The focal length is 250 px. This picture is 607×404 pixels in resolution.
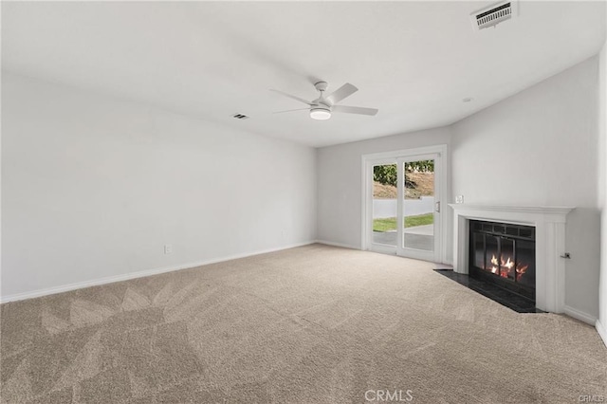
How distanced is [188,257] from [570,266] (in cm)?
494

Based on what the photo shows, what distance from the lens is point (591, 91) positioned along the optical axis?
2.33 metres

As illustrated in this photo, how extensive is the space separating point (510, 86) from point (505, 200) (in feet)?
4.58

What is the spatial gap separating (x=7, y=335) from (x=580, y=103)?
5.61m

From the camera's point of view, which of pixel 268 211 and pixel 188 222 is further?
pixel 268 211

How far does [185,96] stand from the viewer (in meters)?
3.34

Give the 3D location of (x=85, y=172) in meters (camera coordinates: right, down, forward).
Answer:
(-2.84, -0.39, 3.26)

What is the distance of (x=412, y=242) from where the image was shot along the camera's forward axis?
507 cm

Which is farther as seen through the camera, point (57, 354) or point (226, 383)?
point (57, 354)

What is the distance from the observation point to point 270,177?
5.52m

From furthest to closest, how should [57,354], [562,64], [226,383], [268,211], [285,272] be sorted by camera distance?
[268,211], [285,272], [562,64], [57,354], [226,383]

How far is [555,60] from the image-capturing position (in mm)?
2387

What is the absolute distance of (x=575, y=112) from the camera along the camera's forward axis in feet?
8.09

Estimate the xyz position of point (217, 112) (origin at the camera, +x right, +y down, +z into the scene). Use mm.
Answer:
(-1365, -1425, 3975)

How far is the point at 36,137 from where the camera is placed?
2.92m

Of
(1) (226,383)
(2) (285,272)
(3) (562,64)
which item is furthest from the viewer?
(2) (285,272)

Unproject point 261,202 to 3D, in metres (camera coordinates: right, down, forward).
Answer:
(-0.90, 0.01, 5.34)

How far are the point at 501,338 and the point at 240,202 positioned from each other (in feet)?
13.9

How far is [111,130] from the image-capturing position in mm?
3436

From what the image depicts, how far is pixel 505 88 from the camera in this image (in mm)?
3004

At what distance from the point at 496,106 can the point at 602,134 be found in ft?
4.71

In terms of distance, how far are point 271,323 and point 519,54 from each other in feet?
11.1
